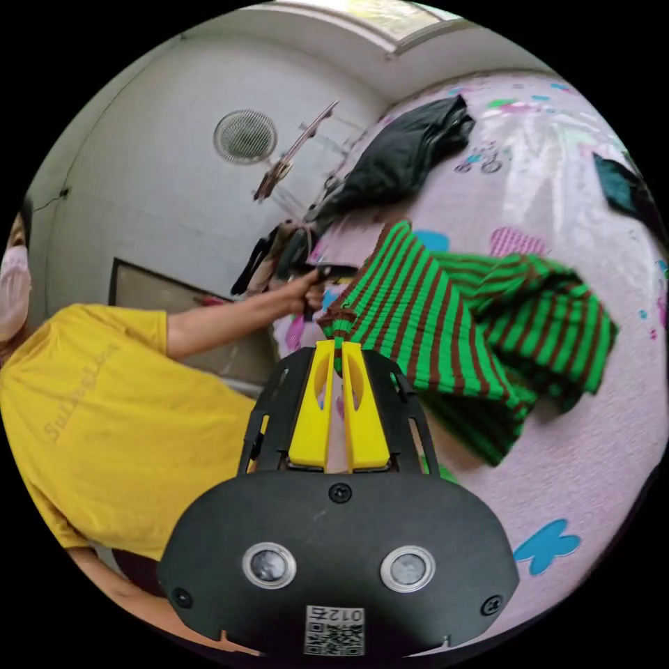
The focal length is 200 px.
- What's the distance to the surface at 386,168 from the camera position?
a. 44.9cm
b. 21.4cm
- a. 44.9cm
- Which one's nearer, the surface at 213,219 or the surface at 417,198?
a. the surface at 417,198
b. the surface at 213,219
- a. the surface at 417,198
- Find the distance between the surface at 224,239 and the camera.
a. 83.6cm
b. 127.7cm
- b. 127.7cm
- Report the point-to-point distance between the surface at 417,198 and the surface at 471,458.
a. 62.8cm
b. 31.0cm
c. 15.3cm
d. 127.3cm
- a. 62.8cm
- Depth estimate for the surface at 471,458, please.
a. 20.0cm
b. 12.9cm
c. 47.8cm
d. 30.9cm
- a. 20.0cm
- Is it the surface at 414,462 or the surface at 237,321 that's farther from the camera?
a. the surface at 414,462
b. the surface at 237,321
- b. the surface at 237,321
